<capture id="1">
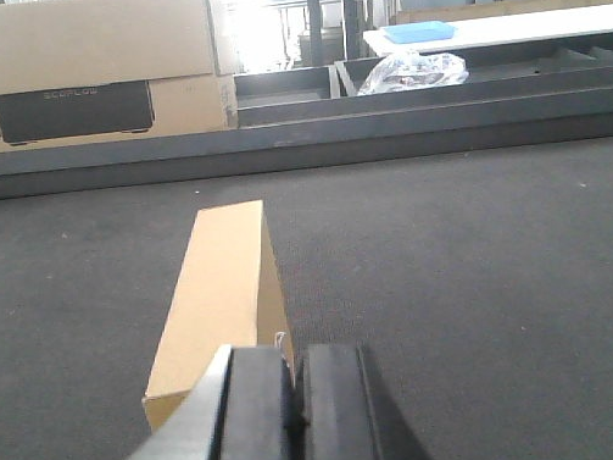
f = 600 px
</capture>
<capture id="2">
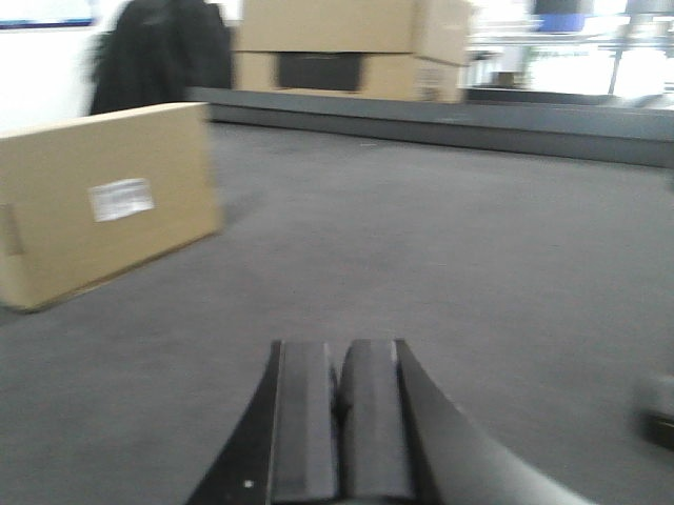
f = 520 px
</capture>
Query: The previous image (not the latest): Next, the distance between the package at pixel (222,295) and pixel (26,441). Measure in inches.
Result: 9.3
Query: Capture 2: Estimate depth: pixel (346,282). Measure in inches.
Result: 19.7
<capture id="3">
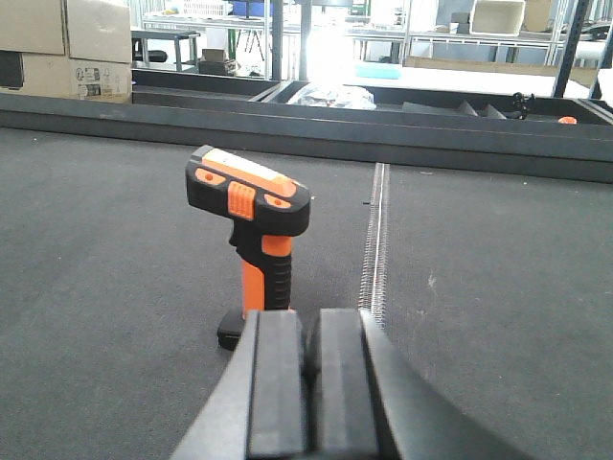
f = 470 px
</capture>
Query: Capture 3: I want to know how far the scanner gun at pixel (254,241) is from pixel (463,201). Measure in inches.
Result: 19.6
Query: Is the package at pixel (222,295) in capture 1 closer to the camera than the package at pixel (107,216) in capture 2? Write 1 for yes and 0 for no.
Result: 1
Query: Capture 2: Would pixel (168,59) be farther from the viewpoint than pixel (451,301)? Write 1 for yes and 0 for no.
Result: 1
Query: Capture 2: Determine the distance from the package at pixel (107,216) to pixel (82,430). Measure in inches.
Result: 8.6
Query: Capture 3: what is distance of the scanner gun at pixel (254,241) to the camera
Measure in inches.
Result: 16.2
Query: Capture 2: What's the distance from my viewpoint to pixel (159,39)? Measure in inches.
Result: 64.9
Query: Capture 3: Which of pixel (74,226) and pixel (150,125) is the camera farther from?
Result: pixel (150,125)
